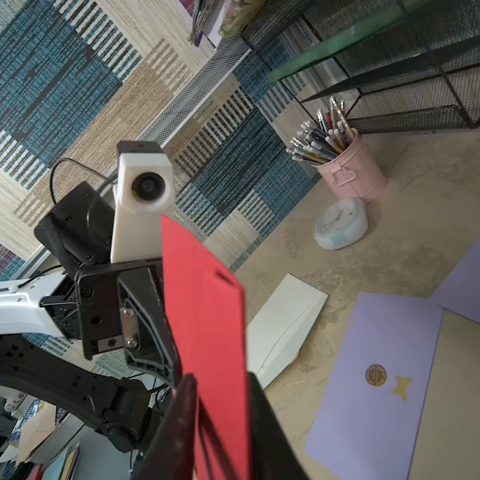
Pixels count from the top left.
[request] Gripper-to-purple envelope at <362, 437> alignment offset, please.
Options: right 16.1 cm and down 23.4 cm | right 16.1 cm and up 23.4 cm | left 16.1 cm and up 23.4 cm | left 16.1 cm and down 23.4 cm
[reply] right 16.1 cm and down 23.4 cm
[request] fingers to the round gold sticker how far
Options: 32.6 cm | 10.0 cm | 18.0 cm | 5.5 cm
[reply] 32.6 cm
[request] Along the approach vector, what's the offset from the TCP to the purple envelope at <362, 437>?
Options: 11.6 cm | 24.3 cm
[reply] 11.6 cm
